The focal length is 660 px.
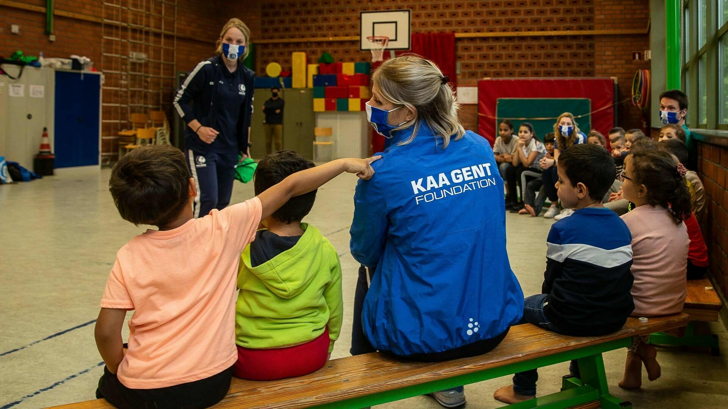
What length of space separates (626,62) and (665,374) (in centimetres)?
1270

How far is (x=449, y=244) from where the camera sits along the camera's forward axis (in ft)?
5.76

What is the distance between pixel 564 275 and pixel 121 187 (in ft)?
4.51

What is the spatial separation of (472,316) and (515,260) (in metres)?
3.03

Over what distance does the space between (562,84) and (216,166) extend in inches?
394

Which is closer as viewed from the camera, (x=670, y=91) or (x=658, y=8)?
(x=670, y=91)

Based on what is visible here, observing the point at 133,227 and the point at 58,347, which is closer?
the point at 58,347

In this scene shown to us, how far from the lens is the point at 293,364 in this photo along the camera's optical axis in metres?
1.76

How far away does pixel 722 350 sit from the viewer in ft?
9.26

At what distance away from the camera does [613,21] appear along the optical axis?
13984 mm

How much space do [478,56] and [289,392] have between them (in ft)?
45.8

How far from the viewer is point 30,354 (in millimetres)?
2773

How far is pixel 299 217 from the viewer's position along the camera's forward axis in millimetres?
1820

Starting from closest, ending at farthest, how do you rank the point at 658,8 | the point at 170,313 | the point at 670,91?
the point at 170,313
the point at 670,91
the point at 658,8

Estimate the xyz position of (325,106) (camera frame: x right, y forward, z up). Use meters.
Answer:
(-0.89, 15.46, 2.29)

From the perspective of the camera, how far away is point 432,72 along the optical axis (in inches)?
72.1

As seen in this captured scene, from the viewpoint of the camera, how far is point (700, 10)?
21.6 ft

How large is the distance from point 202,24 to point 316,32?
9.03ft

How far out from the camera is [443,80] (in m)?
1.87

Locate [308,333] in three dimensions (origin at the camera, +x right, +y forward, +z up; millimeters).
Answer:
(-149, 1758, -342)

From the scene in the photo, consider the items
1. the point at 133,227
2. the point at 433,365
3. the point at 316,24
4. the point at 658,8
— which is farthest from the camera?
the point at 316,24

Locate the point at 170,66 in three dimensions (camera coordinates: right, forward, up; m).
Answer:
(-4.36, 14.88, 3.10)

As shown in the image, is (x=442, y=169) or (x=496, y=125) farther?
(x=496, y=125)
